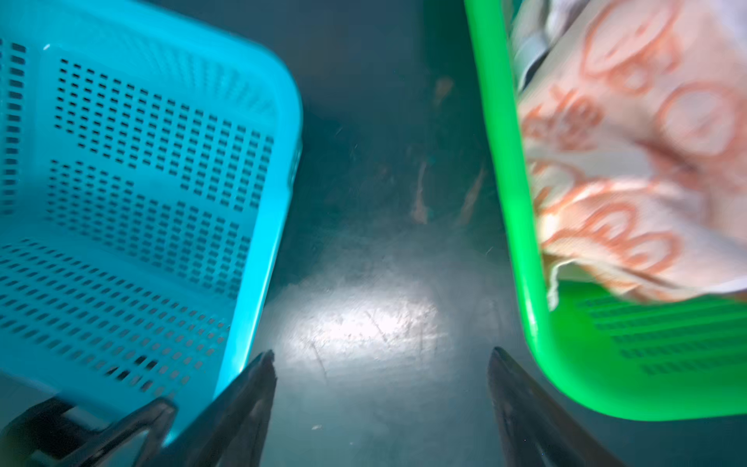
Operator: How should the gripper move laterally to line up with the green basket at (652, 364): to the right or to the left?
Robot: Right
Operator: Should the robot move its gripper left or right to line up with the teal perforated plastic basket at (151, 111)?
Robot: Left
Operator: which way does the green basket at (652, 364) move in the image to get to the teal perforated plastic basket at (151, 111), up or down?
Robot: Up
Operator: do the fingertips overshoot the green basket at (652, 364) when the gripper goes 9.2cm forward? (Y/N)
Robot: Y
